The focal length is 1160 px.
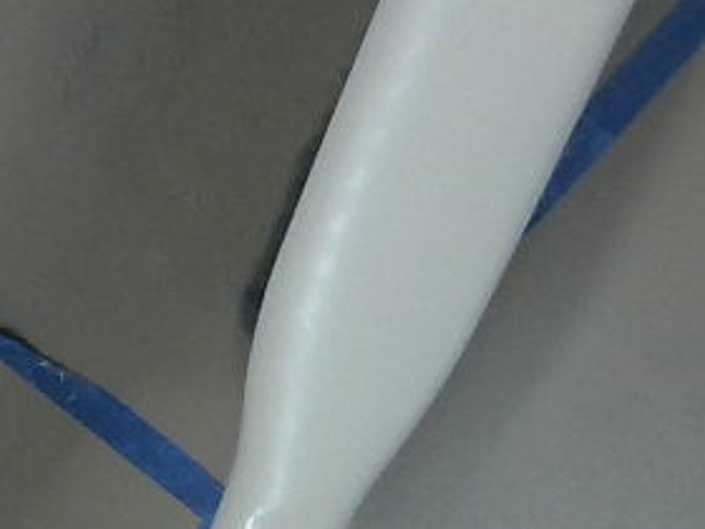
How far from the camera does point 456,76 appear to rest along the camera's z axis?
202 millimetres

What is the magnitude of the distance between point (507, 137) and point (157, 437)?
10.8 cm

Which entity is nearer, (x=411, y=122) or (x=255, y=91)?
(x=411, y=122)

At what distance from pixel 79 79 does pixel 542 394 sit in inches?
4.90

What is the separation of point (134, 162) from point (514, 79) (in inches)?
3.39

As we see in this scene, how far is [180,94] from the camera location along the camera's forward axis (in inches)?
9.70

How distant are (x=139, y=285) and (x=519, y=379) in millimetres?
89

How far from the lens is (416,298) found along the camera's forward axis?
8.27 inches

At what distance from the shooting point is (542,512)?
0.909 feet

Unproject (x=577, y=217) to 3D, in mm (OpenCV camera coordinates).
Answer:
(49, -10, 263)

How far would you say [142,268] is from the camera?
25.3 centimetres

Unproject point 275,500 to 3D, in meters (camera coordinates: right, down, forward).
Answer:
(-0.014, 0.043, 0.209)

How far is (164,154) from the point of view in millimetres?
248

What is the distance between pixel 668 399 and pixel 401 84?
0.377ft

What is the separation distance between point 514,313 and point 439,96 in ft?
0.25

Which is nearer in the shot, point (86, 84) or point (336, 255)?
point (336, 255)

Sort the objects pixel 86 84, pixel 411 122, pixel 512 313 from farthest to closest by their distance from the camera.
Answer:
pixel 512 313 → pixel 86 84 → pixel 411 122

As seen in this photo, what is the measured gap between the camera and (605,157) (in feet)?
0.85

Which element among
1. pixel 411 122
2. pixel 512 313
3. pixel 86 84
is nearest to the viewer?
pixel 411 122

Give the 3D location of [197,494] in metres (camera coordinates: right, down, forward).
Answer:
(-0.036, 0.053, 0.265)

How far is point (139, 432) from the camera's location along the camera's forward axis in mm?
260

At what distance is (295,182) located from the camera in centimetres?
25.3

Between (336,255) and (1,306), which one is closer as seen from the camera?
(336,255)
